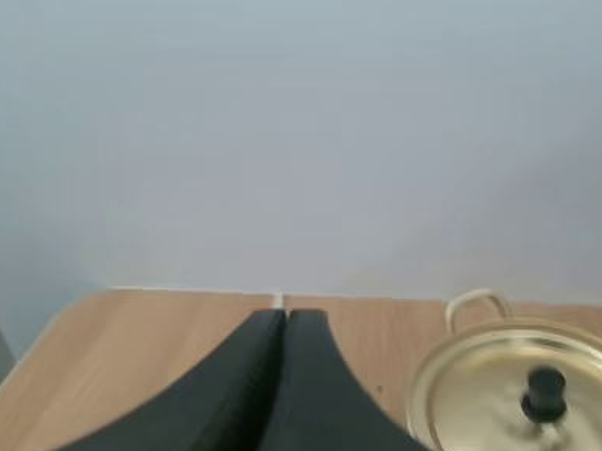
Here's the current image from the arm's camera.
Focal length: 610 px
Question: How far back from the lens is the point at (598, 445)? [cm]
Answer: approx. 32.9 centimeters

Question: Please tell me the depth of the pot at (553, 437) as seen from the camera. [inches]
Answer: approx. 13.3 inches

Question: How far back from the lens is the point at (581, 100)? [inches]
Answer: approx. 18.5 inches

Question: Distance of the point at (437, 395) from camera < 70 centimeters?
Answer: yep

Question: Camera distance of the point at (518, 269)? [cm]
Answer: approx. 57.6 centimeters

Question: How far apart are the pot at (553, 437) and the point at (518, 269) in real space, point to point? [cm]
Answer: approx. 25.9 centimeters

